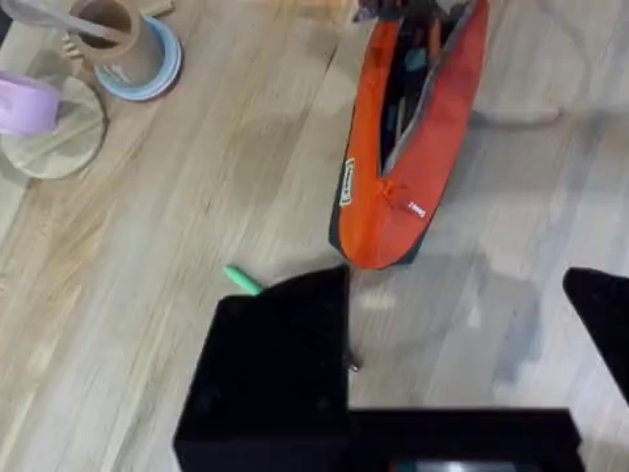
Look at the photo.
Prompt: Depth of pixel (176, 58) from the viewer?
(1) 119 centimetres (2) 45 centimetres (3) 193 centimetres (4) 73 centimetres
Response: (2) 45 centimetres

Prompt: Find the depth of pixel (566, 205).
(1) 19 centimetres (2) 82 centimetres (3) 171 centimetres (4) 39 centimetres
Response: (4) 39 centimetres

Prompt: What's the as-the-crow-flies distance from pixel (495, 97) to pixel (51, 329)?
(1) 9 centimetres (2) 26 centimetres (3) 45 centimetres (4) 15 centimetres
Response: (3) 45 centimetres

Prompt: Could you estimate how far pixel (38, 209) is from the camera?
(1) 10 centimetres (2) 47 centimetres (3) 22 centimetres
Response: (2) 47 centimetres

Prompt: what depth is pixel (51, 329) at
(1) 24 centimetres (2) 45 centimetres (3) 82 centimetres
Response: (2) 45 centimetres

